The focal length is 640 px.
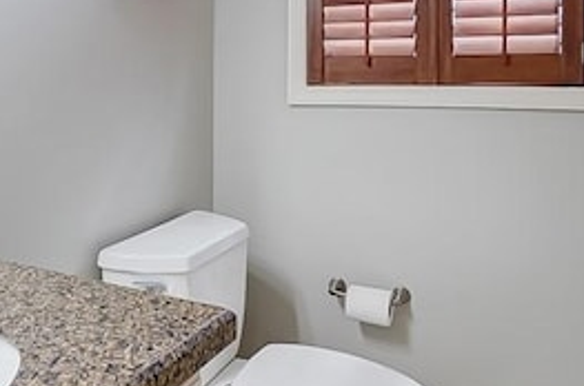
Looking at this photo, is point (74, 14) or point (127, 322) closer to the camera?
point (127, 322)

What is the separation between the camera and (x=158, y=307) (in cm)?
93

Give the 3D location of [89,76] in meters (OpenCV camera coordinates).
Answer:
(-0.53, -0.30, 1.56)

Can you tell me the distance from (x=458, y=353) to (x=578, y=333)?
0.32 m

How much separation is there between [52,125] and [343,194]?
104cm

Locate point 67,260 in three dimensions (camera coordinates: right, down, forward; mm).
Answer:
(-564, 170, 1547)

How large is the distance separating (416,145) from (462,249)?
33 centimetres

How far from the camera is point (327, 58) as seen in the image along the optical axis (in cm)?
212

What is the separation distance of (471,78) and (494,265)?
55 centimetres

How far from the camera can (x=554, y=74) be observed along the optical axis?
1935 mm

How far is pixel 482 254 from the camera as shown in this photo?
6.80ft

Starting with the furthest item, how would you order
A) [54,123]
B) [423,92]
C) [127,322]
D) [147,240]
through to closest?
1. [423,92]
2. [147,240]
3. [54,123]
4. [127,322]

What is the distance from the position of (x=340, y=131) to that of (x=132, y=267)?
0.88 meters

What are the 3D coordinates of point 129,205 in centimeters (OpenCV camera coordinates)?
(-47, 3, 179)

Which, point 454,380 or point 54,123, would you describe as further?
point 454,380

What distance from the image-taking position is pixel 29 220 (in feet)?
4.58

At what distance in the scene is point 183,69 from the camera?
2036 millimetres

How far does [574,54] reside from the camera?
1911mm

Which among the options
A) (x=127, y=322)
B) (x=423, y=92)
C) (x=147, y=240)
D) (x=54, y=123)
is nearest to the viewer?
(x=127, y=322)

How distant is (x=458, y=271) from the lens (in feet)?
6.88

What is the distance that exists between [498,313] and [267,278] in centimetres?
71

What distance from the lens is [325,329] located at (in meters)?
2.26
